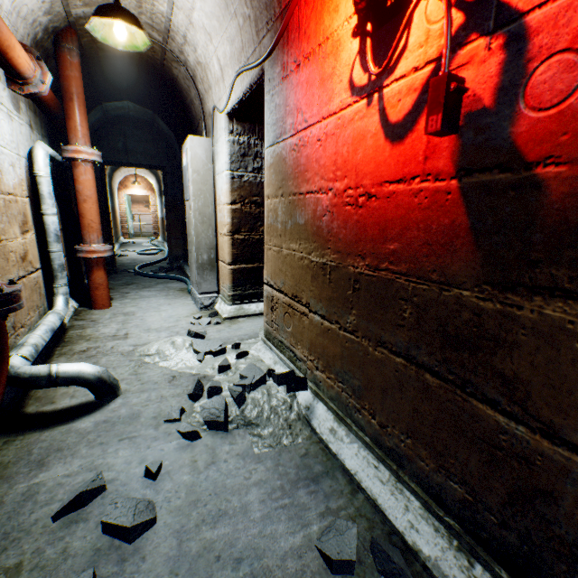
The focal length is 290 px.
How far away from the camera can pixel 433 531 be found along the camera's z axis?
38.5 inches

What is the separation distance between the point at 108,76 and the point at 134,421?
15.9ft

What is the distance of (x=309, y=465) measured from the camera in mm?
1361

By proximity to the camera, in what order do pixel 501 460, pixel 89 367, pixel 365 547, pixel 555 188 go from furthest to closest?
1. pixel 89 367
2. pixel 365 547
3. pixel 501 460
4. pixel 555 188

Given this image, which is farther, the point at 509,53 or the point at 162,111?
the point at 162,111

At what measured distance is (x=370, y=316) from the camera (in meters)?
1.22

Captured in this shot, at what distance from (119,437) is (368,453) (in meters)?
1.26

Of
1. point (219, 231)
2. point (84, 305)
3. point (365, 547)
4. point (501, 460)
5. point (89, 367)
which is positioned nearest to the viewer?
point (501, 460)

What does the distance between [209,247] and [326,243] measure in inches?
92.3

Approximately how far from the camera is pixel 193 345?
7.79ft

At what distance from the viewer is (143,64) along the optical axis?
149 inches

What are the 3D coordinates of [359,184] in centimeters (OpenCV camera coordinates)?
(30, -44, 121)

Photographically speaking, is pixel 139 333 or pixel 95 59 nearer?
pixel 139 333

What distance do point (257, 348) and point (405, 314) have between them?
5.08 feet

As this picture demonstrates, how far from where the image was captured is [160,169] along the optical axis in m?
6.31

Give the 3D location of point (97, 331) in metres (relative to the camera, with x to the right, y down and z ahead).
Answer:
(-1.89, 0.42, 2.86)

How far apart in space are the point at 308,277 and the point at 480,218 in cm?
97

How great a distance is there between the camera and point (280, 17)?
1.67 metres

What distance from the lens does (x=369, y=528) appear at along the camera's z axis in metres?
1.09

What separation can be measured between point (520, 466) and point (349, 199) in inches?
41.9

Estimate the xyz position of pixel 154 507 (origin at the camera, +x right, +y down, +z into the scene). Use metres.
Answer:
(-0.53, 0.85, 1.13)

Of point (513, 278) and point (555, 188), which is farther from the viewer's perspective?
point (513, 278)

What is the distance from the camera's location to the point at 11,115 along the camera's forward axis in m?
2.35
